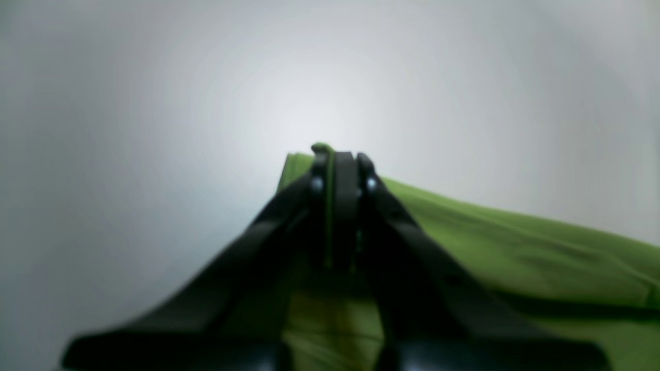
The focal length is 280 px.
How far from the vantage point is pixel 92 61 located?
0.557 ft

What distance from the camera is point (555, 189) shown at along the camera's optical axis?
17.7 centimetres

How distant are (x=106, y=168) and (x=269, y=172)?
3.47 inches

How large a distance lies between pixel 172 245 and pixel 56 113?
4.15 inches

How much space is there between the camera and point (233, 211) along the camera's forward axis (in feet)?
0.499

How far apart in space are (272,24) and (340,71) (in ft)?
0.192

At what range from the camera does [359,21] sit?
200 mm

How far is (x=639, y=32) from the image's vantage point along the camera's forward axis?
231 millimetres

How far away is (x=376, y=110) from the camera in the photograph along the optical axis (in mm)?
180

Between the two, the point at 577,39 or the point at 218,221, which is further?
the point at 577,39

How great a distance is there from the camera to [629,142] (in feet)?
0.640

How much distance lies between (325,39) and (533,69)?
15.4 cm

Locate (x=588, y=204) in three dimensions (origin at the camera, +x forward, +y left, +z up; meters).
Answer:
(0.177, -0.161, -0.010)

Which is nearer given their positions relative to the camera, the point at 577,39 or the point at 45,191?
the point at 45,191

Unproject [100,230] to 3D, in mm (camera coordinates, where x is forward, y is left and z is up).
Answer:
(142, 121, -22)

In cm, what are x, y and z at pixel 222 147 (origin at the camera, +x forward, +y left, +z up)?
(16.2, 6.5, 2.4)

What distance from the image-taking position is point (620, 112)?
202mm

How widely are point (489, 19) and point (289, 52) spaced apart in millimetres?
157

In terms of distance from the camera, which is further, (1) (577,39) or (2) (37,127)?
(1) (577,39)

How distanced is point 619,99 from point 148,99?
0.327 meters

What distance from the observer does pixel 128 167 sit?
0.153 m
